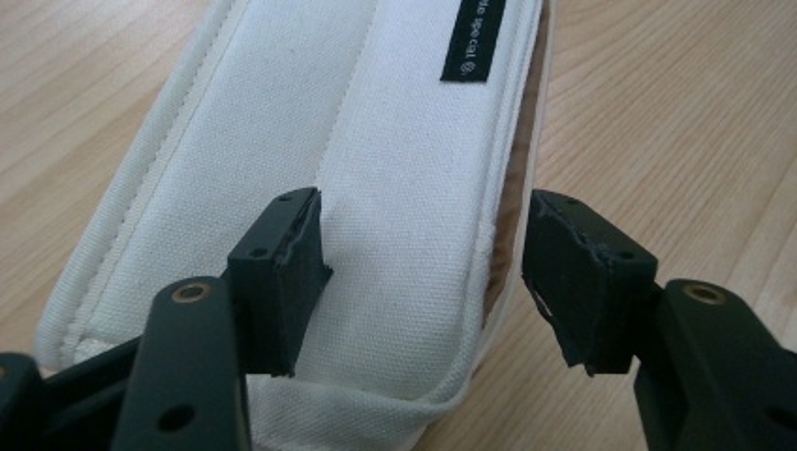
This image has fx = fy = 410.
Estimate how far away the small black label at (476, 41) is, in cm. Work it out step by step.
Real size ~ 1.7 cm
Edges: (451, 35), (495, 46)
Apparent size = sqrt((495 - 451)**2 + (46 - 35)**2) = 45 px
Depth = focal length * real size / apparent size = 410 * 1.7 / 45 = 15.5 cm
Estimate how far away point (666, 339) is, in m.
0.07
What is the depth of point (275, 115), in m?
0.15
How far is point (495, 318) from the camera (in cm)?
11.9
